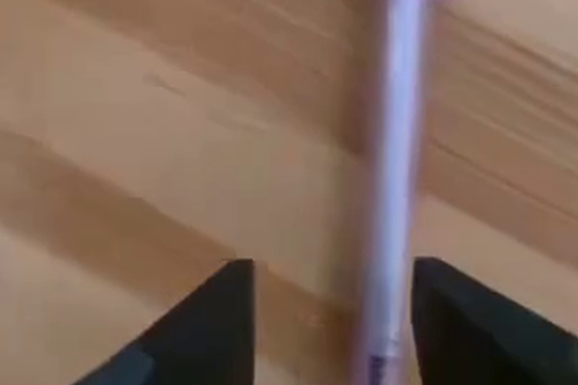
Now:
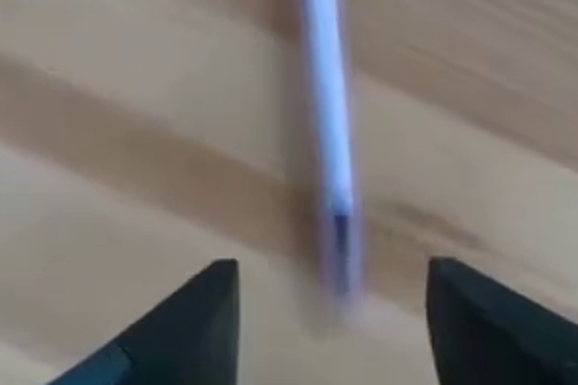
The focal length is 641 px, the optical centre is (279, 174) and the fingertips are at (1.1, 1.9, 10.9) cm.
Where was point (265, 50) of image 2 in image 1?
[327, 165]
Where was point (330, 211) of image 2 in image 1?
[367, 350]
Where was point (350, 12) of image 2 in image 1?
[427, 129]
